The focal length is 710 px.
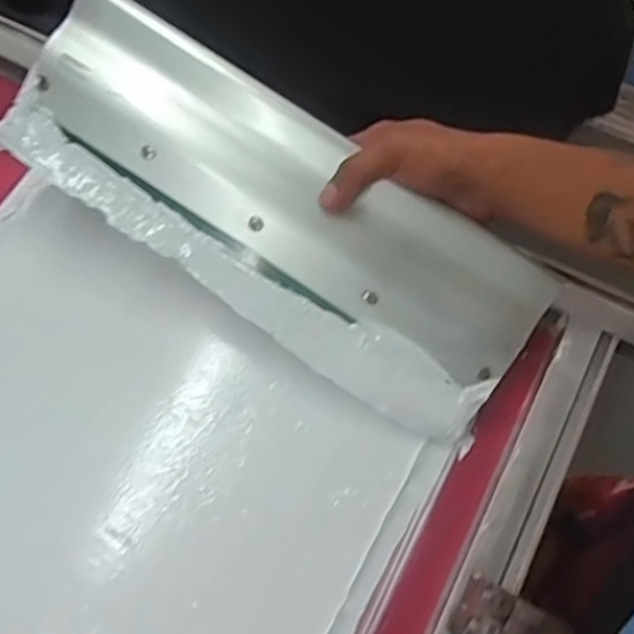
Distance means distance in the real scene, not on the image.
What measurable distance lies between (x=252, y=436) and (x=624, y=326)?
291mm

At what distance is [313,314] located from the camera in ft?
1.686

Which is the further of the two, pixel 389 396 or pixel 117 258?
pixel 117 258

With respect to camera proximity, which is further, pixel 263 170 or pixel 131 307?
pixel 131 307

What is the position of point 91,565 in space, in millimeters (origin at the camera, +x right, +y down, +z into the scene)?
(-158, 174, 496)

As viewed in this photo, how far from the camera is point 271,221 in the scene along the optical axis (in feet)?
1.680

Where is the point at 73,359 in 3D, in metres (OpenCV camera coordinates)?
(-0.191, 0.034, 0.556)

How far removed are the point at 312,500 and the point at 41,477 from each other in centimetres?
20.0

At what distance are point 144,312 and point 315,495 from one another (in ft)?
0.647

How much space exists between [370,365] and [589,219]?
0.579 feet

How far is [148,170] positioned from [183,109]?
5.1 centimetres

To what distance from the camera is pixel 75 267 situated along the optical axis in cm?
57.6

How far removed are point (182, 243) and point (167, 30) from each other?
0.506 feet

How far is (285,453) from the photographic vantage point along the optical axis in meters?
0.522

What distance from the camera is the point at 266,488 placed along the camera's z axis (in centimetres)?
51.5

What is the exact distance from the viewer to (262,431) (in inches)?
20.72

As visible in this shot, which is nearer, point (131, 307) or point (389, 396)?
point (389, 396)

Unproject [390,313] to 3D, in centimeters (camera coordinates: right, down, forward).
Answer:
(5.2, -0.2, 50.7)

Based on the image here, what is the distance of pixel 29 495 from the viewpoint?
1.689 feet

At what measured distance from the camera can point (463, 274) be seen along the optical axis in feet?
1.638

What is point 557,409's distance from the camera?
513 millimetres
